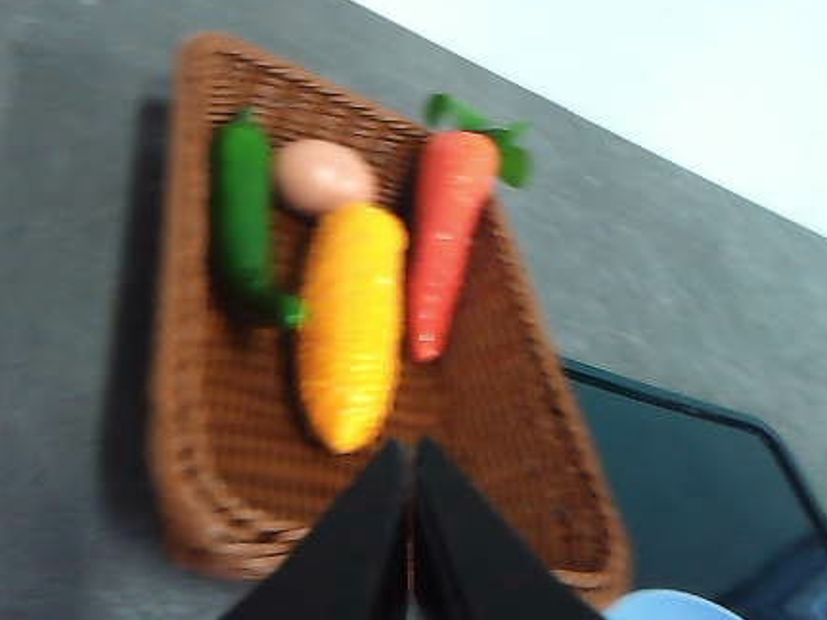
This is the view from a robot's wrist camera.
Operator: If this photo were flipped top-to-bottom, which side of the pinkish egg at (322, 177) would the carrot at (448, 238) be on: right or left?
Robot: right
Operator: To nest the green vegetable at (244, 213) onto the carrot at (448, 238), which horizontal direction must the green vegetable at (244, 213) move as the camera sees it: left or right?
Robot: right
